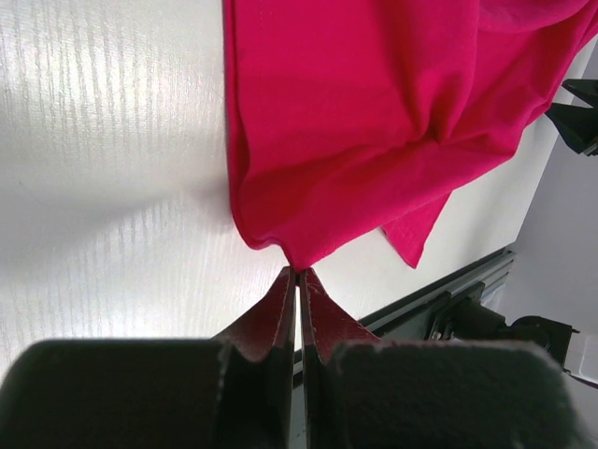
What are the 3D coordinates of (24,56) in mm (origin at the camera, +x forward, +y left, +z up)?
(109, 83, 52)

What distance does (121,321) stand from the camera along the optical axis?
0.166m

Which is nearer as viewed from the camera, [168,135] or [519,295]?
[168,135]

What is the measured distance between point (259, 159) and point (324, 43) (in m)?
0.068

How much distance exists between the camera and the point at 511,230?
0.667 metres

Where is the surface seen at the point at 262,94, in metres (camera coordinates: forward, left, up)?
(0.170, 0.018, 0.063)

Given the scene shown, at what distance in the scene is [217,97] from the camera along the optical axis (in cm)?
15.8

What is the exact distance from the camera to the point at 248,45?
0.515 feet

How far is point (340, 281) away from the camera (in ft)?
0.958

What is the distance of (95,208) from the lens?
0.459 ft

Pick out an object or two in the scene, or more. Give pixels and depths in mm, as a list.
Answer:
- cloth [373, 122]: 231 mm

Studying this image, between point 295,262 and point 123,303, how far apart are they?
0.081 meters

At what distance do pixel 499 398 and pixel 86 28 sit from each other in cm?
14.6

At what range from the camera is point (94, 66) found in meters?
0.123

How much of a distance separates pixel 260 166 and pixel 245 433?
153mm

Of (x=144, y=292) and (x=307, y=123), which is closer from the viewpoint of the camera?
(x=144, y=292)

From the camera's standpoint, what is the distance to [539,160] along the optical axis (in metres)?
0.623

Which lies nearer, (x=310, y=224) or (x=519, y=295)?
(x=310, y=224)
